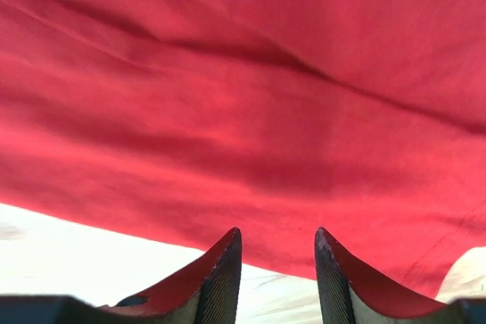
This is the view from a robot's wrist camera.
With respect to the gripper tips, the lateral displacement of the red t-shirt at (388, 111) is 4.7 centimeters to the right.
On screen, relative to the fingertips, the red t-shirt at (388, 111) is higher.
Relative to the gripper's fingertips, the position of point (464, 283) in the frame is lower.
